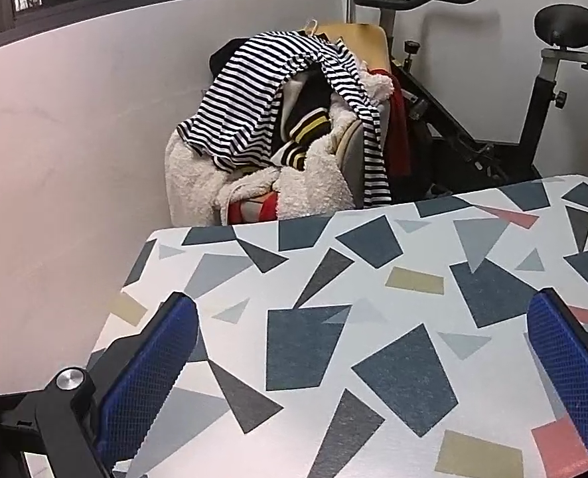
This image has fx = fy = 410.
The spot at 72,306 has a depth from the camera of 46 in.
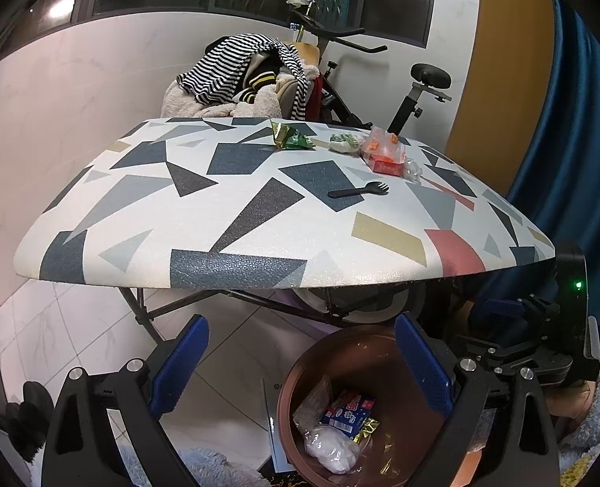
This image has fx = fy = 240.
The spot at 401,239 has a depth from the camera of 10 in.
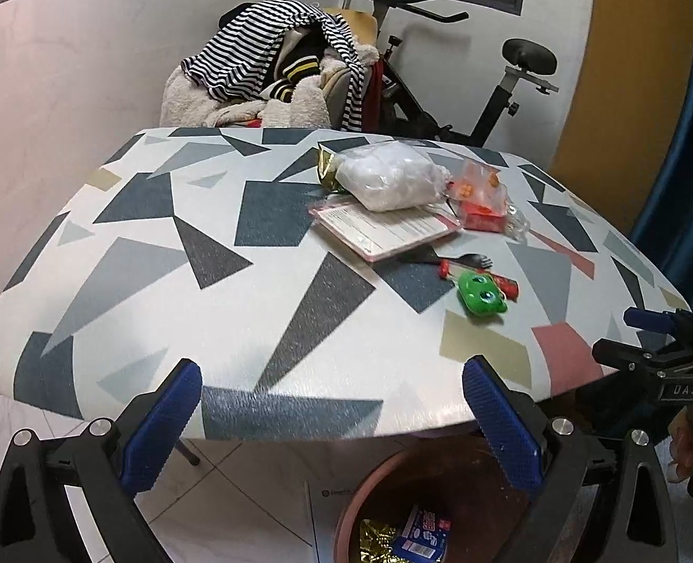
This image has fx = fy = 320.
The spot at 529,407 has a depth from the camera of 3 in.
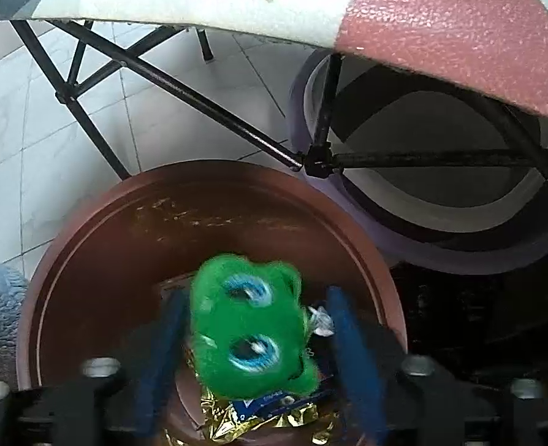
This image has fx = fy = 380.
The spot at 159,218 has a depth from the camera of 12 in.
